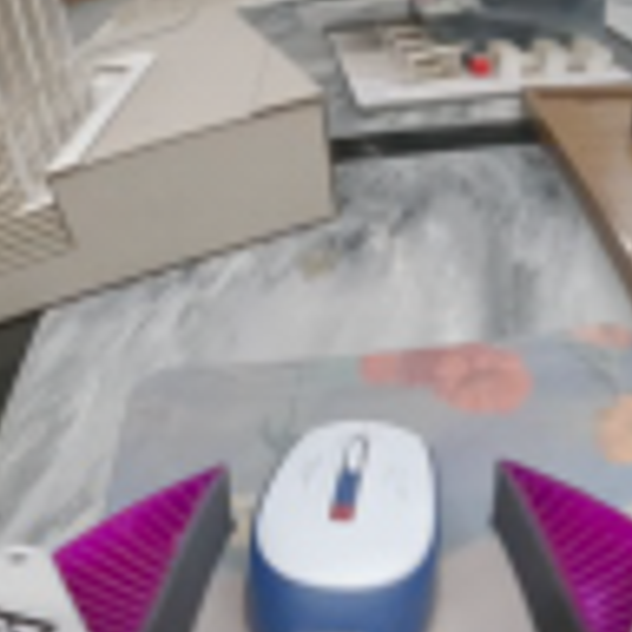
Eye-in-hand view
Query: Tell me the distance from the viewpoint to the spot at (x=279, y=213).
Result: About 36 cm.
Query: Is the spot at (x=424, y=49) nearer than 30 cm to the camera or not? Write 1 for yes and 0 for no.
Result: 0
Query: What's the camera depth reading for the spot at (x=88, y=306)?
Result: About 34 cm.
